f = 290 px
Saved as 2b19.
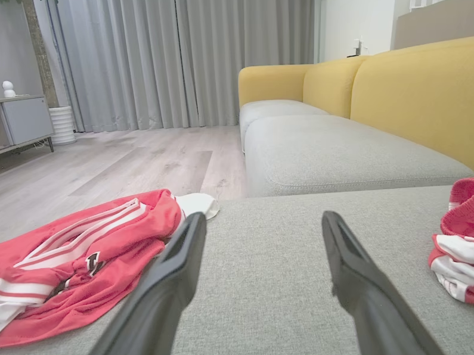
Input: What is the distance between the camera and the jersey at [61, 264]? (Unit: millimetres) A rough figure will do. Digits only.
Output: 300
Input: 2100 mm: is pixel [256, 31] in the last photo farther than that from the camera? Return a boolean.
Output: True
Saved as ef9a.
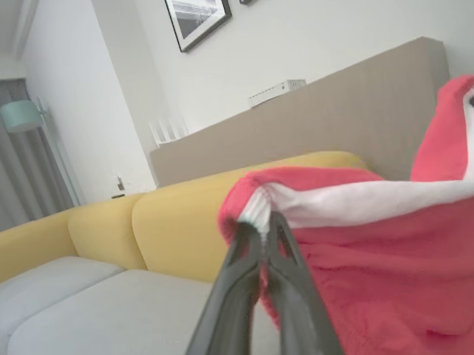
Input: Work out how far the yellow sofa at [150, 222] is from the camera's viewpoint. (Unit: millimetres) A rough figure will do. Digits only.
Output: 1325
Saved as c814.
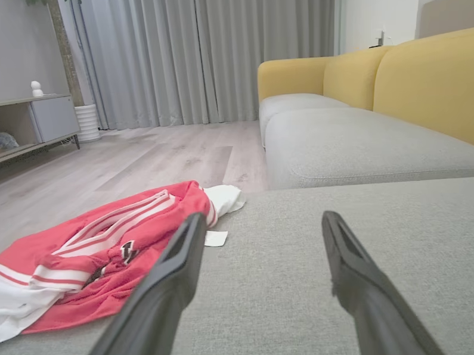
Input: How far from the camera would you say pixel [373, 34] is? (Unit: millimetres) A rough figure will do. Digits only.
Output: 2307
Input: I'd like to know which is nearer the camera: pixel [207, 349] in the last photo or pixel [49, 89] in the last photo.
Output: pixel [207, 349] in the last photo
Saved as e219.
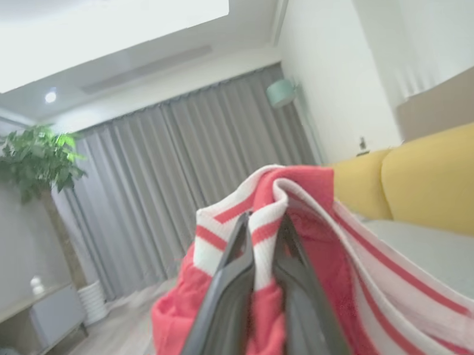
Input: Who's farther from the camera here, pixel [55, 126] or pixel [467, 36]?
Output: pixel [55, 126]
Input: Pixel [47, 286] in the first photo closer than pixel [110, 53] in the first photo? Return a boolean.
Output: True
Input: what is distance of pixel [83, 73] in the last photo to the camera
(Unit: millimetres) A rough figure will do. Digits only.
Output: 3095
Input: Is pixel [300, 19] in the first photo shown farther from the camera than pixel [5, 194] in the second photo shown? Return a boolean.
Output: True
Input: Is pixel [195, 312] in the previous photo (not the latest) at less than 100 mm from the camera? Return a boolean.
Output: False
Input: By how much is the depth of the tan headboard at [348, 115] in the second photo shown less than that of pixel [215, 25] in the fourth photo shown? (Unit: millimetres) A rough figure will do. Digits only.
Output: 2176
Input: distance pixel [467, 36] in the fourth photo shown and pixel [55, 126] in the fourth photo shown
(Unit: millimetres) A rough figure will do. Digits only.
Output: 3962
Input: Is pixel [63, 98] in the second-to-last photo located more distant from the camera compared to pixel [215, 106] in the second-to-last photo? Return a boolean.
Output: False
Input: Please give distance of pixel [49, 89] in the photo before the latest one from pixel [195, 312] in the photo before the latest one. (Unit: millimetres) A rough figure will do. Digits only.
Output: 3432
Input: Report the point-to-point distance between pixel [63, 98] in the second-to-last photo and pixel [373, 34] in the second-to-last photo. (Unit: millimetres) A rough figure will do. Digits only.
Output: 2660
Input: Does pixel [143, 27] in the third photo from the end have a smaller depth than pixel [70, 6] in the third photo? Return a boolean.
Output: True
